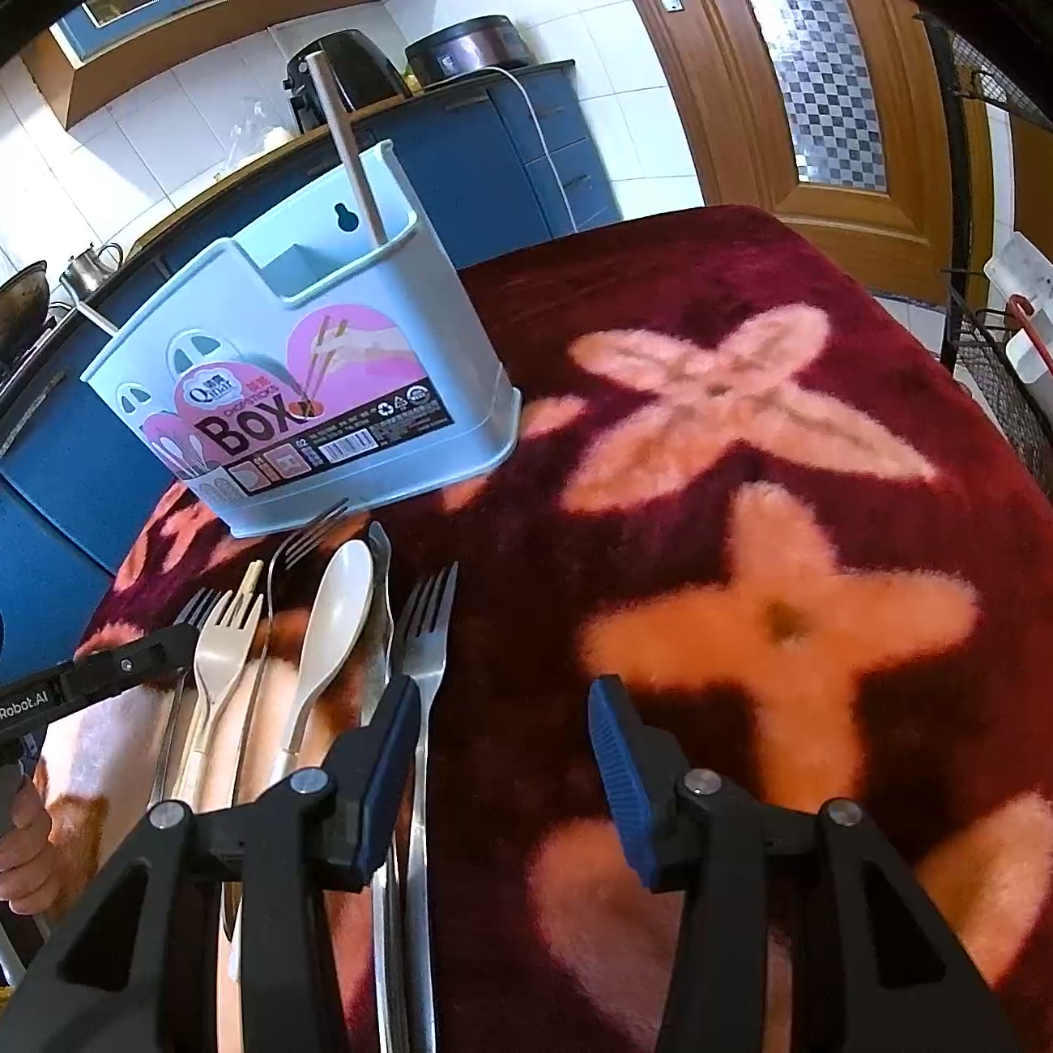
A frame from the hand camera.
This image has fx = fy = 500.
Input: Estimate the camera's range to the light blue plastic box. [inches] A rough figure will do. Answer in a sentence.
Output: From the lens, the light blue plastic box is about 7 inches away.
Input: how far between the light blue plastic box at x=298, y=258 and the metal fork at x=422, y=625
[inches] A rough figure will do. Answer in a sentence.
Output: distance from the light blue plastic box at x=298, y=258 to the metal fork at x=422, y=625 is roughly 7 inches
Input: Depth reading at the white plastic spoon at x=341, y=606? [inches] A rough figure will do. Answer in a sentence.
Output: In this image, the depth of the white plastic spoon at x=341, y=606 is roughly 7 inches.
